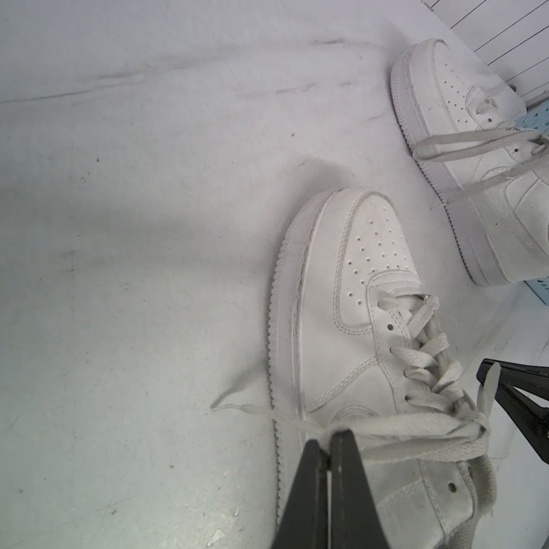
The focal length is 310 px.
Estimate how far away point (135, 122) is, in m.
0.17
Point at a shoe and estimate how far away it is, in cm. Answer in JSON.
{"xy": [493, 168], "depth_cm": 30.2}
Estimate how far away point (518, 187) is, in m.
0.30
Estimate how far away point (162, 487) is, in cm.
15.7
